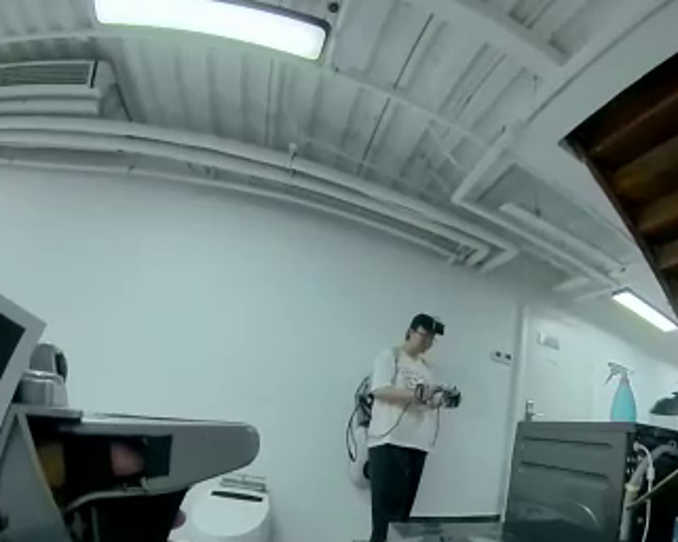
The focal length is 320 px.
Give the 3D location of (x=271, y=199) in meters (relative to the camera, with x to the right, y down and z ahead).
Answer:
(-0.527, -0.560, 2.679)

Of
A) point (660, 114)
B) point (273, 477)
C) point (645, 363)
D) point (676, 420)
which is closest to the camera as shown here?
point (676, 420)

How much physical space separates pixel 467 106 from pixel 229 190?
1.79 metres

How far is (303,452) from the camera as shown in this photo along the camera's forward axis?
6.392ft

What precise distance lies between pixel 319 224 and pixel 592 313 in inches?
118.09

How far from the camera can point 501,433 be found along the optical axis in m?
2.15

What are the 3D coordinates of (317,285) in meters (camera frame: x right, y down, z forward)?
(-0.156, 0.105, 2.449)

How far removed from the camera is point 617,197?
4.844 feet

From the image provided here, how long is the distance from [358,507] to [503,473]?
1.28 meters

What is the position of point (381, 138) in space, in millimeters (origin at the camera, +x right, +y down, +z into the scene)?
(252, -929, 2291)

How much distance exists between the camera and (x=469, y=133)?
5.730ft

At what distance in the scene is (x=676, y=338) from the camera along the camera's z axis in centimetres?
299.7

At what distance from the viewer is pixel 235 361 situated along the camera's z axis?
2.15 m

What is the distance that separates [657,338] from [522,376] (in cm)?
274.5

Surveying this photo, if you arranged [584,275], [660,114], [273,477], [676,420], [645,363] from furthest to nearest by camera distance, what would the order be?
[645,363], [584,275], [273,477], [660,114], [676,420]

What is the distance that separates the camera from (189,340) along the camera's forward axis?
217.4 centimetres

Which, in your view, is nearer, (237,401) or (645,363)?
(237,401)

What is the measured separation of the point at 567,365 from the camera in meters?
2.51

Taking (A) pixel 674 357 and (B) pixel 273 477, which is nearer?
(B) pixel 273 477

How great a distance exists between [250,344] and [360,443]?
1020mm

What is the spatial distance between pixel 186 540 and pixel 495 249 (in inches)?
122.98

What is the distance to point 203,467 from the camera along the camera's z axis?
0.13m

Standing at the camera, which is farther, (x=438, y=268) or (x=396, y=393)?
(x=438, y=268)
